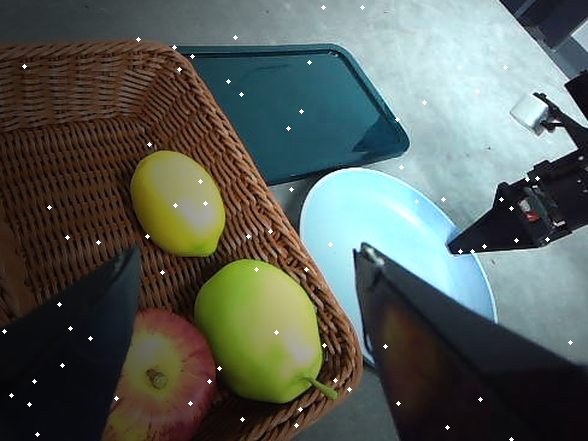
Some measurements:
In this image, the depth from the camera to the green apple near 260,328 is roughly 0.30 meters.
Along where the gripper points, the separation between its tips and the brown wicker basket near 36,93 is 0.27 meters.
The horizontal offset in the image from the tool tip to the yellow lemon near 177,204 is 0.05 meters left.
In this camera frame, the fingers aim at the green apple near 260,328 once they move down.
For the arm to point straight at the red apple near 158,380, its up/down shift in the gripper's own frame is 0.12 meters down.
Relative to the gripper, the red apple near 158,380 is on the left.
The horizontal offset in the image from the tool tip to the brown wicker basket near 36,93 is 0.15 meters left.
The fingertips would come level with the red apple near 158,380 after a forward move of 0.10 meters.
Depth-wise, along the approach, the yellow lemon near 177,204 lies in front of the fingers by 0.20 meters.
